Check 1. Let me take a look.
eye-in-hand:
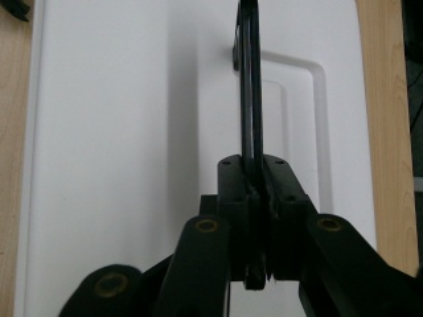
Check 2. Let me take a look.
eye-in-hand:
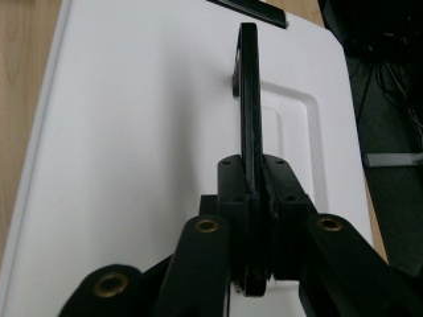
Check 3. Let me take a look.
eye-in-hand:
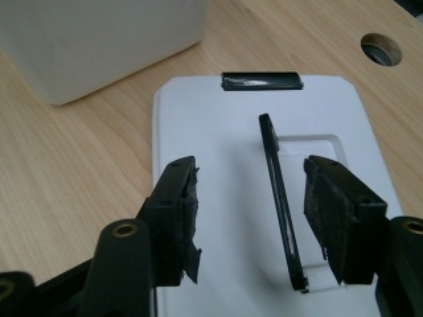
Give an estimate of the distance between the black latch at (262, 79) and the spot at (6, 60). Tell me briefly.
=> approx 21.9 cm
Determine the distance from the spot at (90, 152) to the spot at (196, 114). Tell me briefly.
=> Around 8.8 cm.
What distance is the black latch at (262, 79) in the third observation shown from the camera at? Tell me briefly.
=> It's about 23.8 cm away.
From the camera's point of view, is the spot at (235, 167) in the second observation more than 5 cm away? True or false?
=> True.
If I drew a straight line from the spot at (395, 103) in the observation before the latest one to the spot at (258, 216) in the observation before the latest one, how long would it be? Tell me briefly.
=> Straight line: 176.4 cm.
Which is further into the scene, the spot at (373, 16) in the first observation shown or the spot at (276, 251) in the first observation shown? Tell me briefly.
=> The spot at (373, 16) in the first observation shown is further.
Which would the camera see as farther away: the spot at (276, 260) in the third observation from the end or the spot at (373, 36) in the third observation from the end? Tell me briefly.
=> The more distant is the spot at (373, 36) in the third observation from the end.
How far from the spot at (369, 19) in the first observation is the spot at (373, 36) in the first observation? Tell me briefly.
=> They're about 2.4 cm apart.
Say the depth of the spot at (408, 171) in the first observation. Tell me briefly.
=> Somewhere near 37.5 cm.
